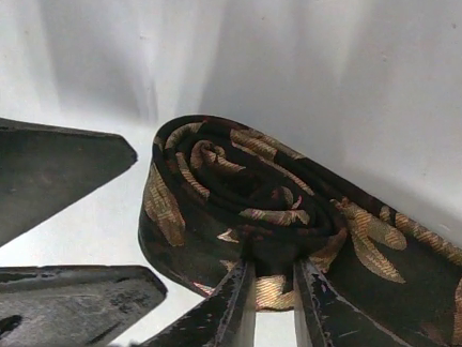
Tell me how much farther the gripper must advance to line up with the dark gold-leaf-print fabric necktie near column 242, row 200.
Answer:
1.1 cm along the approach axis.
